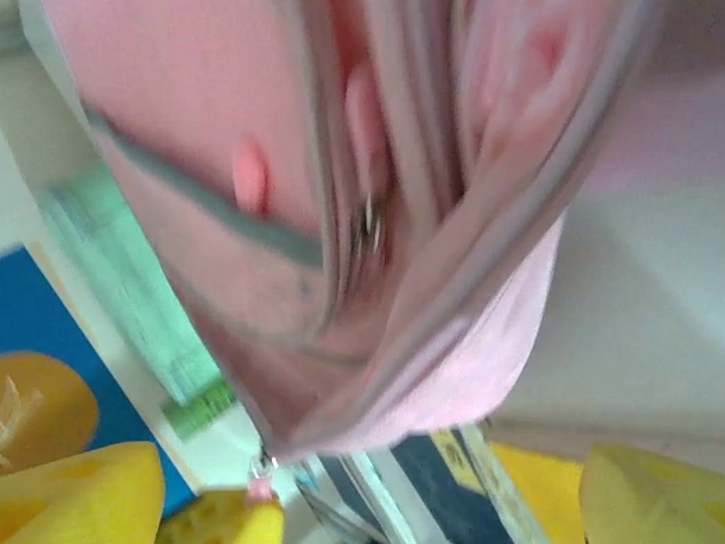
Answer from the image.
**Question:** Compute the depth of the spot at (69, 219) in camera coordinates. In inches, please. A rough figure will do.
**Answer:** It's roughly 19 in from the lens.

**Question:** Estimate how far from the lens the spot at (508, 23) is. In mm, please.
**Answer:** The depth is 95 mm.

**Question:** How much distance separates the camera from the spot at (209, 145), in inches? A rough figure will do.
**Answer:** 7 in or so.

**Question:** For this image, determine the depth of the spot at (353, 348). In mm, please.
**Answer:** The camera is 185 mm from the spot at (353, 348).

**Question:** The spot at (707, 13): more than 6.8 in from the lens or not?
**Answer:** No

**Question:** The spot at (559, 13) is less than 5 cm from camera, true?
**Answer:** No

